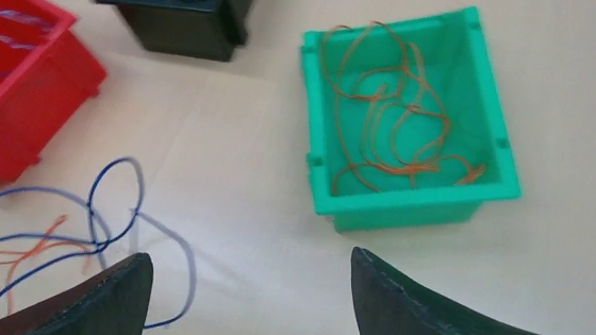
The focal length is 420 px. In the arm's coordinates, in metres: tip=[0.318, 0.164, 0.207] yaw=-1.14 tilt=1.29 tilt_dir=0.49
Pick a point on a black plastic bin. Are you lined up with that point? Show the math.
Black plastic bin: at (183, 0)
Spot straight below the gripper: (308, 327)
Gap right in the picture ≈ -0.078 m
Gap up in the picture ≈ 0.245 m
Picture right, in the arm's axes = (cos(yaw), sin(yaw)) = (cos(-1.14), sin(-1.14)) = (0.418, -0.909)
Picture up, in the arm's axes = (-sin(yaw), cos(yaw)) = (0.909, 0.418)
Move = gap right · picture right + gap up · picture up = -0.078 · (0.418, -0.909) + 0.245 · (0.909, 0.418) = (0.190, 0.173) m
Target = tip + move = (0.318, 0.164) + (0.190, 0.173) = (0.508, 0.337) m
Length of the move = √(0.190² + 0.173²) = 0.257 m
Lined up (within 0.02 m)? 0.257 ≥ 0.02, so no
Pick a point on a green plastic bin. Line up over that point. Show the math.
Green plastic bin: at (450, 40)
Spot straight below the gripper: (308, 327)
Gap right in the picture ≈ 0.125 m
Gap up in the picture ≈ 0.200 m
Picture right, in the arm's axes = (cos(yaw), sin(yaw)) = (cos(-1.14), sin(-1.14)) = (0.418, -0.909)
Picture up, in the arm's axes = (-sin(yaw), cos(yaw)) = (0.909, 0.418)
Move = gap right · picture right + gap up · picture up = 0.125 · (0.418, -0.909) + 0.200 · (0.909, 0.418) = (0.234, -0.030) m
Target = tip + move = (0.318, 0.164) + (0.234, -0.030) = (0.552, 0.134) m
Length of the move = √(0.234² + (-0.030)²) = 0.236 m
Already lined up (within 0.02 m)? 0.236 ≥ 0.02, so no
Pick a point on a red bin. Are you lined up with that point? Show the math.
Red bin: at (18, 104)
Spot straight below the gripper: (308, 327)
Gap right in the picture ≈ -0.232 m
Gap up in the picture ≈ 0.183 m
Picture right, in the arm's axes = (cos(yaw), sin(yaw)) = (cos(-1.14), sin(-1.14)) = (0.418, -0.909)
Picture up, in the arm's axes = (-sin(yaw), cos(yaw)) = (0.909, 0.418)
Move = gap right · picture right + gap up · picture up = -0.232 · (0.418, -0.909) + 0.183 · (0.909, 0.418) = (0.069, 0.287) m
Target = tip + move = (0.318, 0.164) + (0.069, 0.287) = (0.387, 0.451) m
Length of the move = √(0.069² + 0.287²) = 0.295 m
Lined up (within 0.02 m)? 0.295 ≥ 0.02, so no
